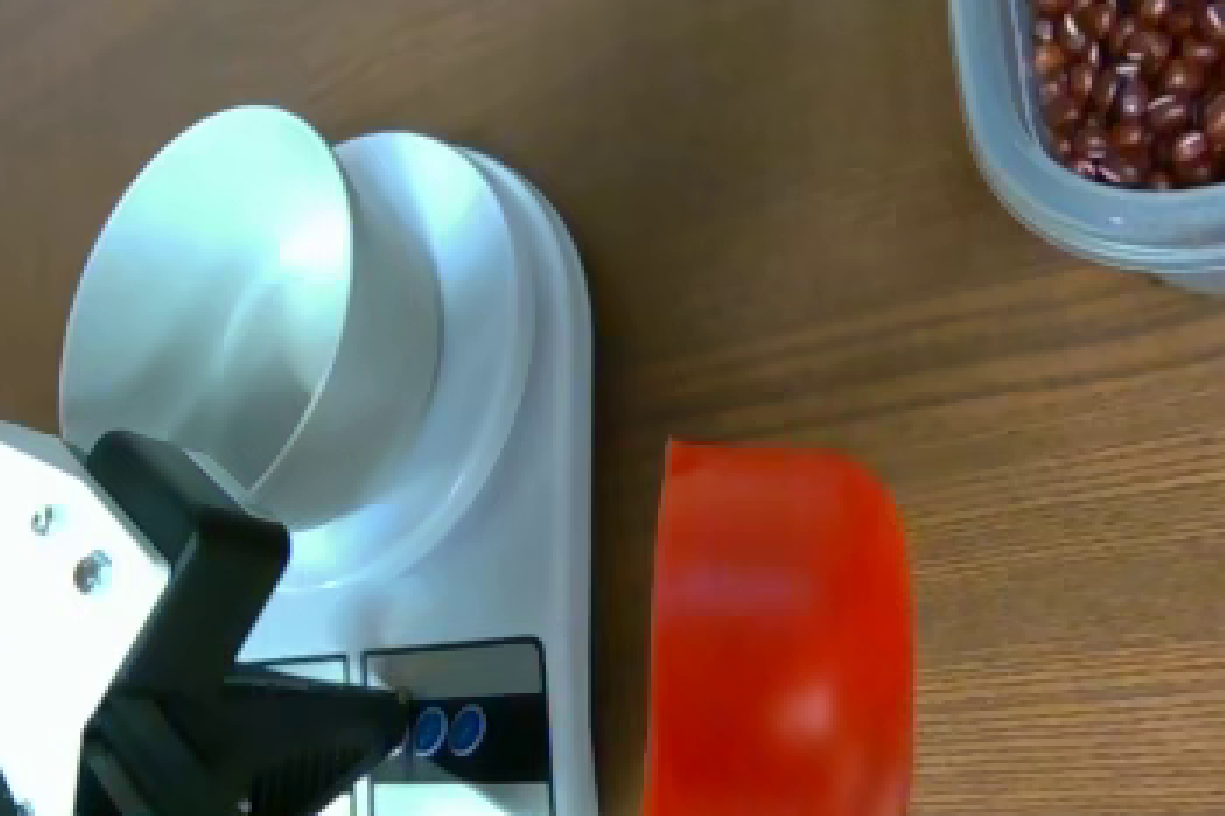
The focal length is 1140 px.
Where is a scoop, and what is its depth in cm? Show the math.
Position in the image: (778, 789)
Edge pixels: (651, 704), (913, 719)
Apparent size = √((913 − 651)² + (719 − 704)²) = 262 px
Physical size ≈ 2.3 cm
Distance = focal length × physical size ÷ apparent size = 1140 × 2.3 ÷ 262 = 10.0 cm
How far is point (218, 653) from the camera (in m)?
0.24
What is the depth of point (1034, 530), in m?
0.26
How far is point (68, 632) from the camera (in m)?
0.23
